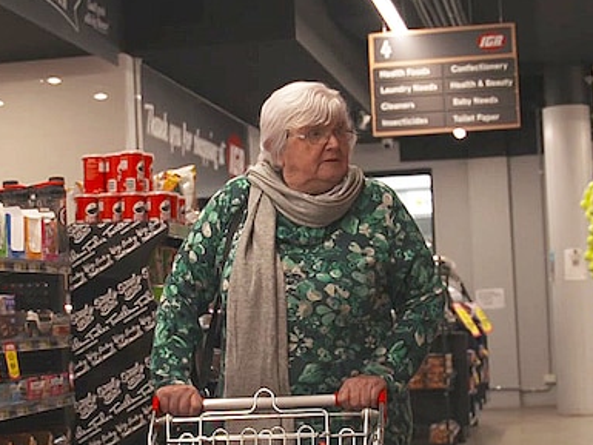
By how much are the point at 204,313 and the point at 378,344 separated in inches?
20.0

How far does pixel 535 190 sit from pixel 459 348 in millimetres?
6465

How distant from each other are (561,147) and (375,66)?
4.70 metres

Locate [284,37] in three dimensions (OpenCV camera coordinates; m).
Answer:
(-0.09, -1.31, 8.71)

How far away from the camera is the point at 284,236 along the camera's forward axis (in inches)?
122

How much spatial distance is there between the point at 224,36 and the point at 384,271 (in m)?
5.77

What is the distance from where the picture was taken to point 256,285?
3.02m

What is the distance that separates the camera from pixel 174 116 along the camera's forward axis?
9.51m

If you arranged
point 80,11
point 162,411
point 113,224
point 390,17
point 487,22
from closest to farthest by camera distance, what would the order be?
point 162,411
point 113,224
point 80,11
point 390,17
point 487,22

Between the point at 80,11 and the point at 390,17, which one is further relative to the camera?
the point at 390,17

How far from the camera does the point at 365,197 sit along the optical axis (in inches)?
125

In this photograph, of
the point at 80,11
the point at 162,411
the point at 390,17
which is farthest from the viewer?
the point at 390,17

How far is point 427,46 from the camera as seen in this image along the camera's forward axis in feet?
33.3

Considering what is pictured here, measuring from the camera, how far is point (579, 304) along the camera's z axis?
13992 mm

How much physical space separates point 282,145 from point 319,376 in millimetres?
605

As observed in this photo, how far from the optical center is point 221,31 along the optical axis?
866 centimetres

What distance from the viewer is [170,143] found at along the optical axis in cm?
926

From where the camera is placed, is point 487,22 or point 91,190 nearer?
point 91,190

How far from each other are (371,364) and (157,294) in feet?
5.77

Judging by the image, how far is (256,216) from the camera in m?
3.11

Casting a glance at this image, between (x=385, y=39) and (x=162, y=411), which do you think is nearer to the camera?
(x=162, y=411)

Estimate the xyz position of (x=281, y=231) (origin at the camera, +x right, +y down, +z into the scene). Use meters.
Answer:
(-0.04, 0.02, 3.11)

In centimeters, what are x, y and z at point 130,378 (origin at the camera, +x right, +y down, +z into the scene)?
(-62, 58, 448)
